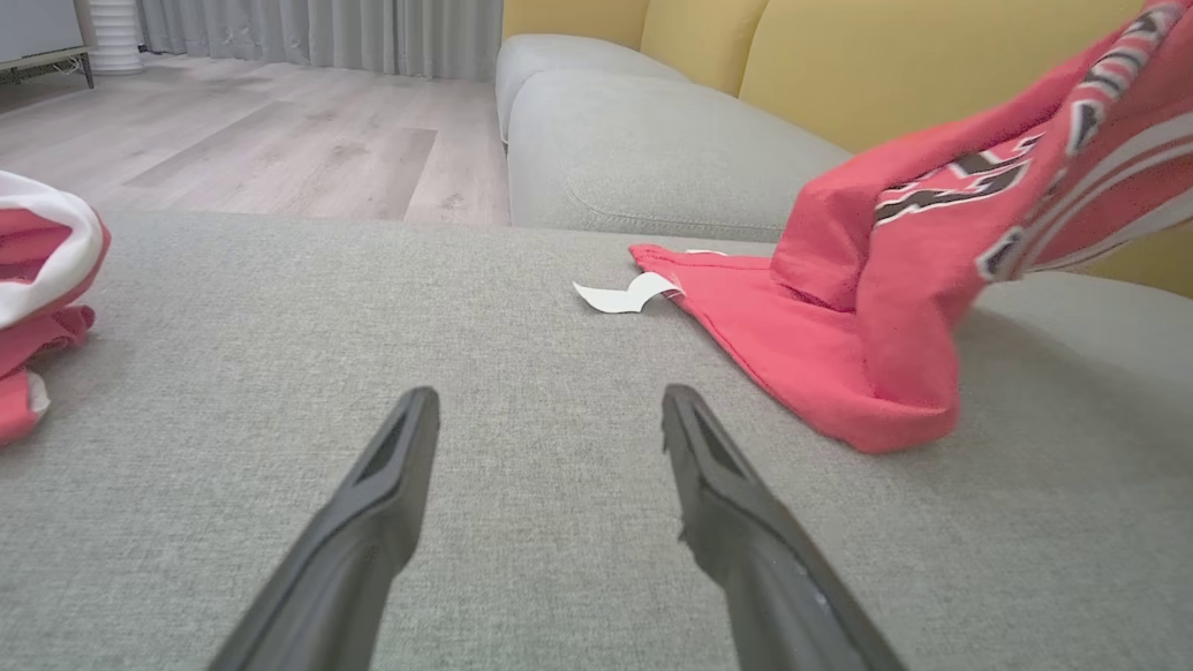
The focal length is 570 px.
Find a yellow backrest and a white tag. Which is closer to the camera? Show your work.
Yellow backrest: pixel (709, 0), depth ≈ 175.7 cm
White tag: pixel (606, 300), depth ≈ 30.7 cm
Depths: 30.7 < 175.7
Closer to the camera: white tag
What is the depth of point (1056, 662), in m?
0.164
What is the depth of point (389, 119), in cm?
230.8
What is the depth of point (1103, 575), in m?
0.190
